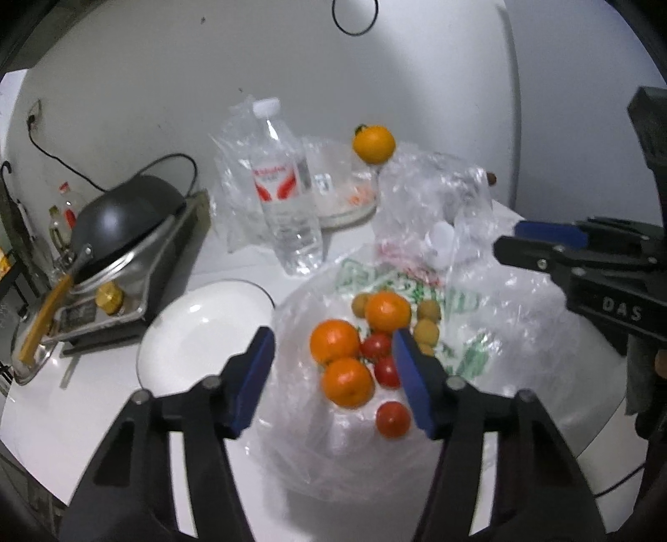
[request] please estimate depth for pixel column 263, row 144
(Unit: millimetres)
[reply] about 253 mm
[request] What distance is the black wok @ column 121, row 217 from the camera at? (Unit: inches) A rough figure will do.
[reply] about 13 in
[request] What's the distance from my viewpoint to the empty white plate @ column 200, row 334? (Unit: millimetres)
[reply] about 272 mm
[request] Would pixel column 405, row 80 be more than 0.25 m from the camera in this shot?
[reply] yes
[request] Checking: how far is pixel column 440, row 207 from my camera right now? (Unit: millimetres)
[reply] about 280 mm
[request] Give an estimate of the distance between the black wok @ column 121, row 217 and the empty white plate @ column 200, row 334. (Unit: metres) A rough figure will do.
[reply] about 0.28 m
